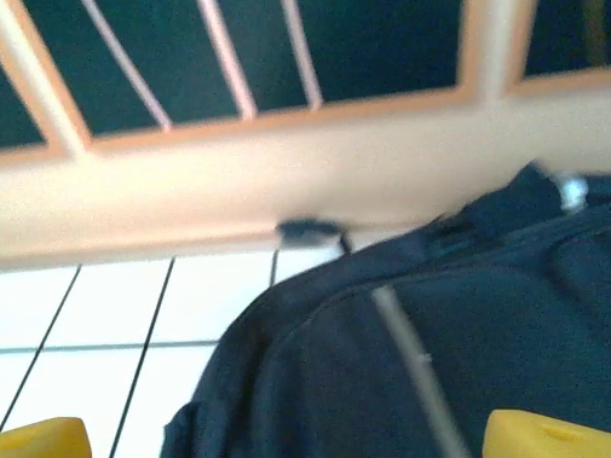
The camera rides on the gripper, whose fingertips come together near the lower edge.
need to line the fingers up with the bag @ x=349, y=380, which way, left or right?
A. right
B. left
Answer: A
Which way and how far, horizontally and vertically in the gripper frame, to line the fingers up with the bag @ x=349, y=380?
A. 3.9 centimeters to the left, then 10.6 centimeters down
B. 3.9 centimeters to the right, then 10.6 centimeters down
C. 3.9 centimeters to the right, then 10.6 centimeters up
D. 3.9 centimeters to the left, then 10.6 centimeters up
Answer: B
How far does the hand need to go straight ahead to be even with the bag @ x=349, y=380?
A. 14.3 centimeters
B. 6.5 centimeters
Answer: A
